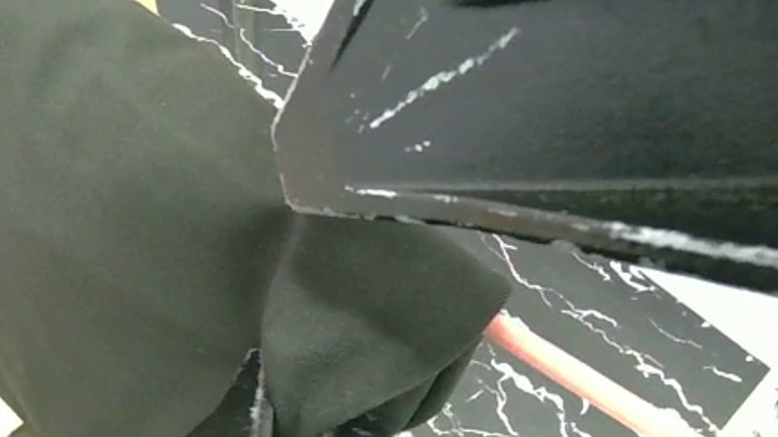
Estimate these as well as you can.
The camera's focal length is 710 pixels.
Looking at the image, is the black trousers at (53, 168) situated on the gripper's left or right?
=> Looks like left.
what's the forward distance to the black trousers from the fingertips along the approach axis
(Unit: millimetres)
=> I'd say 52 millimeters.
